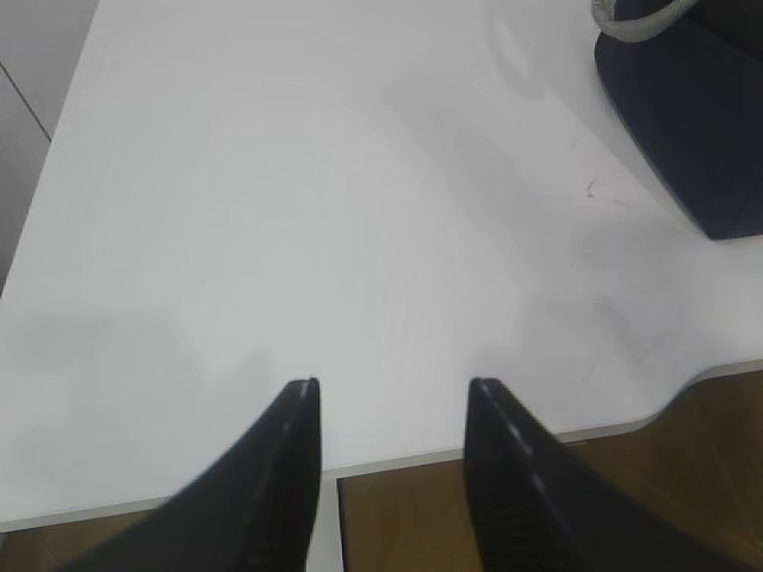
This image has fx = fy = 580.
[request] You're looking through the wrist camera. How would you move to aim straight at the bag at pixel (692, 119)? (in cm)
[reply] Right: 20.6 centimetres / up: 2.1 centimetres.
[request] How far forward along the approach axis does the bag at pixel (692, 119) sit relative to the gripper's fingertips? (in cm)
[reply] Around 31.1 centimetres.
